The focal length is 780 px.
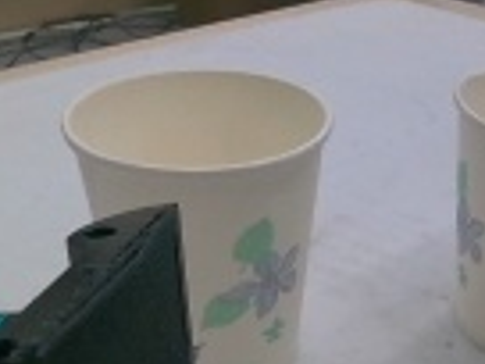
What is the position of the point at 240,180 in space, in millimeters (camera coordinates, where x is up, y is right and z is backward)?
(0, 0, -192)

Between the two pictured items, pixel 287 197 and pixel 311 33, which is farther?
pixel 311 33

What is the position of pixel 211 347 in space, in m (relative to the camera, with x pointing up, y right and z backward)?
(-0.046, -0.008, -0.220)

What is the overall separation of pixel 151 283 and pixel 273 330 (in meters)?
0.14

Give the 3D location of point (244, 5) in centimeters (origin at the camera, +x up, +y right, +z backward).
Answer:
(59.5, 2.0, -273.2)

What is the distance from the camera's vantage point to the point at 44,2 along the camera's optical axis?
2.85 m

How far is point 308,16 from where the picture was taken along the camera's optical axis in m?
0.61

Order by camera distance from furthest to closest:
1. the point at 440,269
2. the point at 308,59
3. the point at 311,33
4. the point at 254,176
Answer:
the point at 311,33 > the point at 308,59 > the point at 440,269 > the point at 254,176

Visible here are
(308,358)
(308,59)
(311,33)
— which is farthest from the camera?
(311,33)

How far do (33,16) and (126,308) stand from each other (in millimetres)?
2886

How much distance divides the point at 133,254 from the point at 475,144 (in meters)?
0.15

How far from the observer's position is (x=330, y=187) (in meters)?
0.36

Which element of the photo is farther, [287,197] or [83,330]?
[287,197]

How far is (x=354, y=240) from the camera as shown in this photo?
0.31 meters

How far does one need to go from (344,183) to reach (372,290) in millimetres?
86

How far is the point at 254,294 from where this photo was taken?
8.46 inches

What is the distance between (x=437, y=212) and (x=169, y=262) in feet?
0.82

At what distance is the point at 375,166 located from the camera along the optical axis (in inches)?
14.71

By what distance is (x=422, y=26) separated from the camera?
0.60 m

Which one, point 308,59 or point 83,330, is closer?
point 83,330

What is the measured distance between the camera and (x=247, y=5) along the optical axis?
274.5cm

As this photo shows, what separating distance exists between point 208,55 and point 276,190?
335 mm

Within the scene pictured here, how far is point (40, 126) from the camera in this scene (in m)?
0.42
